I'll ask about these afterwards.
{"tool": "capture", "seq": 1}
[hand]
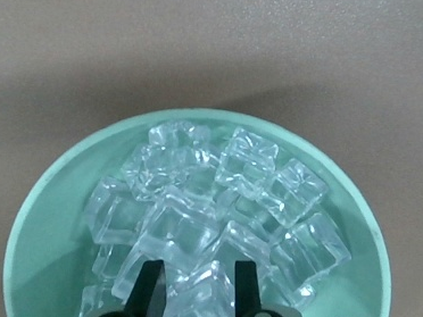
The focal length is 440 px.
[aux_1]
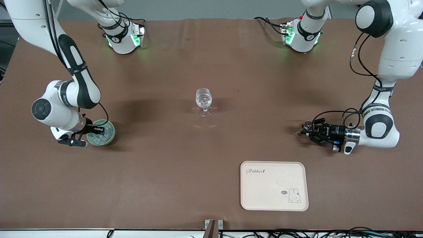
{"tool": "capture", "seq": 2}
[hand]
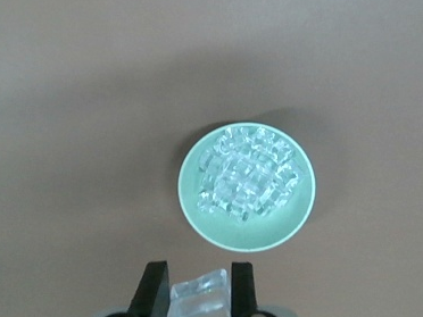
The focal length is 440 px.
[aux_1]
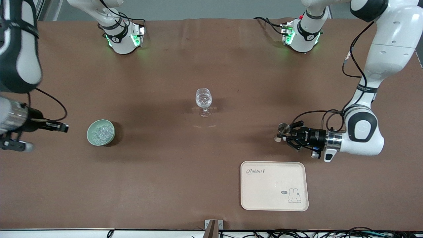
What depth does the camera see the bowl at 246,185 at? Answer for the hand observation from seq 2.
The depth is 459 millimeters.
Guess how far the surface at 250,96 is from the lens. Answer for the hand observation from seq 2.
Its depth is about 458 millimeters.
